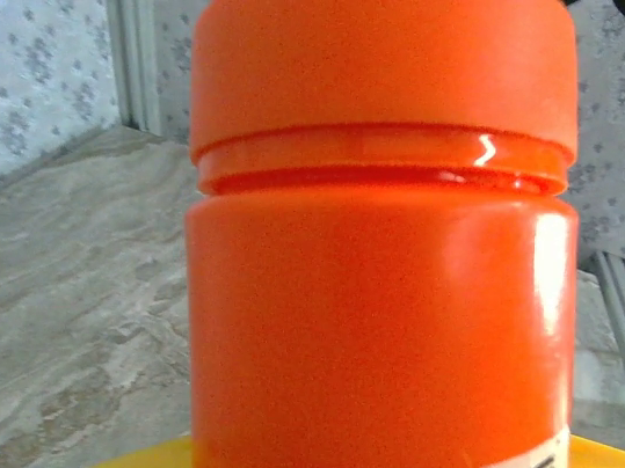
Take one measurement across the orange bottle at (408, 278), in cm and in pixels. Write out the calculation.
Real size: about 5.0 cm
Edge pixels: (189, 278), (574, 278)
Size in the image = 574 - 189 = 385 px
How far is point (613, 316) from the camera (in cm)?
58.1
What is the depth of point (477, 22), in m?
0.048
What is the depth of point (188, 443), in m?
0.079
